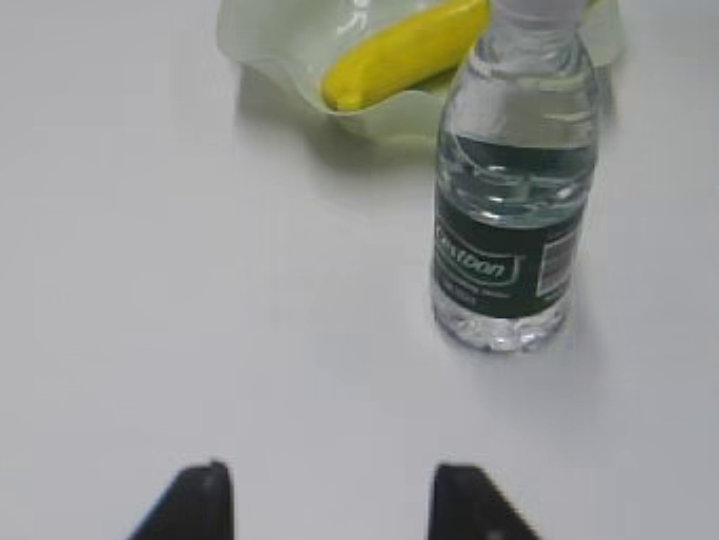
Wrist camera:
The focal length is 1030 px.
Please verify whether the lens is less than 0.9 m from the banana at (x=441, y=36). (Y/N)
Answer:
Y.
Is it the spot at (x=618, y=460) or the spot at (x=545, y=117) that's closer to the camera?
Answer:
spot at (x=545, y=117)
If you stretched a string from the banana at (x=441, y=36) straight to the spot at (x=652, y=15), how long would it be in metres?
Answer:
0.144
Depth reading at the spot at (x=551, y=131) in metres?
Answer:
0.355
Is the spot at (x=247, y=104) nearer the camera than the spot at (x=169, y=534), or is it the reverse?
Answer:
spot at (x=169, y=534)
Tell me the distance between the camera and the spot at (x=256, y=416). (Unit: metres)
Answer:
0.422
how far away is the spot at (x=256, y=416) from the spot at (x=247, y=104)
(Unit: metres)
Answer:
0.204
Give me the range from the camera to the spot at (x=652, y=15). (Unit: metres)
Answer:
0.608
